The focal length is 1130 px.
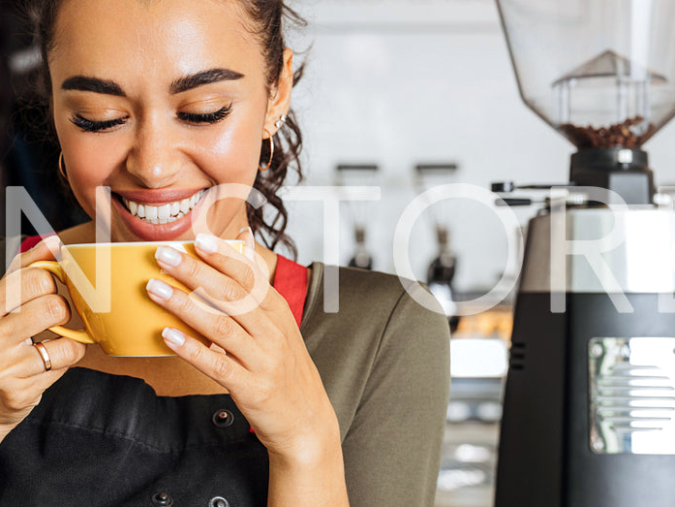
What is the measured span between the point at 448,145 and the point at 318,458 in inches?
125

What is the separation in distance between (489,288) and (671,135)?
2.73 ft

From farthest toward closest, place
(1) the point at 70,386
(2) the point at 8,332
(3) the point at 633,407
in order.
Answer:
(3) the point at 633,407 → (1) the point at 70,386 → (2) the point at 8,332

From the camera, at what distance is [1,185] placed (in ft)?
18.2

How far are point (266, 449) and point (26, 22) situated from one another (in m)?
0.58

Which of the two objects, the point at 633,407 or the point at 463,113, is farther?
the point at 463,113

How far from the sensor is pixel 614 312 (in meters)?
1.14

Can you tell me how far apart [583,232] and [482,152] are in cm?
283

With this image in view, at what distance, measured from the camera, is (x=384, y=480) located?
3.15ft

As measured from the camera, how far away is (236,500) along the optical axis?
0.86 meters

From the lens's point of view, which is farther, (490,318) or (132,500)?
(490,318)

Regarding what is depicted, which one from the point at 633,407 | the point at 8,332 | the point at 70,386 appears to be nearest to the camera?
the point at 8,332

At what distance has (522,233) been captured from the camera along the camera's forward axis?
4.32 ft

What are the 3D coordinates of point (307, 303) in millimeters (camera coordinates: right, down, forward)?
(-27, 45, 1014)

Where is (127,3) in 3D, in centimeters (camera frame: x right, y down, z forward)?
(-17, -21, 92)

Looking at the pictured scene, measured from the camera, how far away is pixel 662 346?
114 centimetres

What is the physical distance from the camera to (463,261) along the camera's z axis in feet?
12.8

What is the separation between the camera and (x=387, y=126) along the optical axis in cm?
393

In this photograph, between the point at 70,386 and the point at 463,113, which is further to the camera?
the point at 463,113

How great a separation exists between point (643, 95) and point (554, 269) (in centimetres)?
28

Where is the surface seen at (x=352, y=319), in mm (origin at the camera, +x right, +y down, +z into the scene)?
(12, 58, 1013)

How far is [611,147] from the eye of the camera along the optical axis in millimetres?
1222

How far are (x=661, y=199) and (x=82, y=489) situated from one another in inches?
26.2
